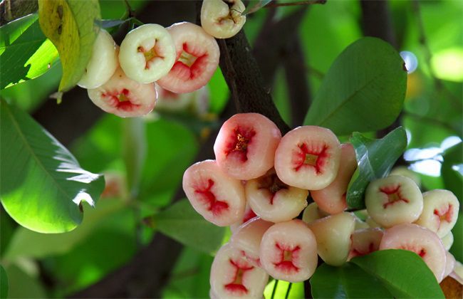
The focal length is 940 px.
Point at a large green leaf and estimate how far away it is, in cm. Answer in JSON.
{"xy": [360, 89], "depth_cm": 71.2}
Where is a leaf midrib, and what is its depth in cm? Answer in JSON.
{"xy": [32, 151], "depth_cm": 72.9}
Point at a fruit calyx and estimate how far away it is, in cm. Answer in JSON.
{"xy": [211, 198], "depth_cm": 64.3}
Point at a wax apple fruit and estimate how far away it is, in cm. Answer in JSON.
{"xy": [124, 96], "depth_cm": 64.1}
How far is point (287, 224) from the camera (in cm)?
62.7
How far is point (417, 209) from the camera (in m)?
0.634
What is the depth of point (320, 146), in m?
0.624
